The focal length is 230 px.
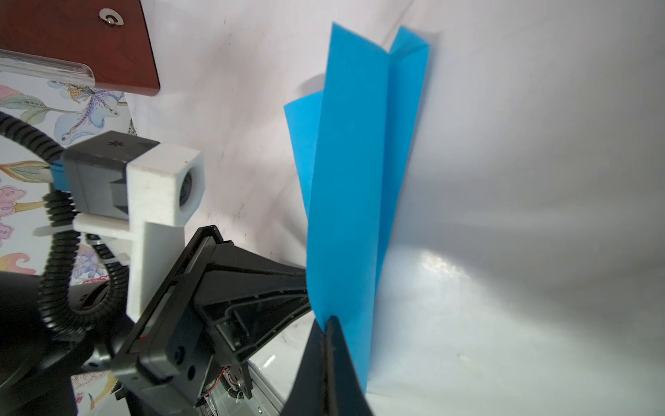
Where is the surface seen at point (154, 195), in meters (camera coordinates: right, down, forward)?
(-0.073, -0.001, 0.101)

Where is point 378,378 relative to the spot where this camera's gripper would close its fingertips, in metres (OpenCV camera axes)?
(0.037, 0.061, 0.058)

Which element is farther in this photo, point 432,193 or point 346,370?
point 432,193

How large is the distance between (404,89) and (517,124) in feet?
0.13

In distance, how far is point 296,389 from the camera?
0.06 meters

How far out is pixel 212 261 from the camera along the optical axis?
0.15 m

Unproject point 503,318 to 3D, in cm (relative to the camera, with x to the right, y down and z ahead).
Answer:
(7.0, 4.4, 9.1)

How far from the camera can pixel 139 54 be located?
298 millimetres

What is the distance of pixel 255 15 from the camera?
0.471ft

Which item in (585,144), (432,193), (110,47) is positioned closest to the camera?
(585,144)

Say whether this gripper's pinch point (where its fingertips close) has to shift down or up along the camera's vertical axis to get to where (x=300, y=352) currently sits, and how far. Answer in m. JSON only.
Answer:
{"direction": "down", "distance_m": 0.090}

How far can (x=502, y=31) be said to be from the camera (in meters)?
0.07

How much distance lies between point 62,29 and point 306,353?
1.313 feet

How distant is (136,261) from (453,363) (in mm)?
161

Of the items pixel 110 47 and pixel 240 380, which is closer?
pixel 110 47

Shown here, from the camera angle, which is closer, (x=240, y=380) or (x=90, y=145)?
(x=90, y=145)

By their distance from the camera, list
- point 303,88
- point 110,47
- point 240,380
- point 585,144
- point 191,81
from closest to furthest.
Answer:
point 585,144 → point 303,88 → point 191,81 → point 110,47 → point 240,380

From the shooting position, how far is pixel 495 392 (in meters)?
0.10

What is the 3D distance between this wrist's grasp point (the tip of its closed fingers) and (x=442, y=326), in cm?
6.0

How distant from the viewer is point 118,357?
0.11 metres

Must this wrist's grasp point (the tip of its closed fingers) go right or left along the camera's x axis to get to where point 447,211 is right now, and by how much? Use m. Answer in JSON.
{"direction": "right", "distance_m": 0.051}

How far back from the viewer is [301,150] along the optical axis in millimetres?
139

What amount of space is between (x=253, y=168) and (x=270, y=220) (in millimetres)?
43

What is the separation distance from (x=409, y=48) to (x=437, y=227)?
0.221ft

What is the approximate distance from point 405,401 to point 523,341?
0.285 feet

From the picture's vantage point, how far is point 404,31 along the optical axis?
0.09 m

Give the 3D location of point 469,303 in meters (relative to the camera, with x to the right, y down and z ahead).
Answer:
(0.062, 0.042, 0.098)
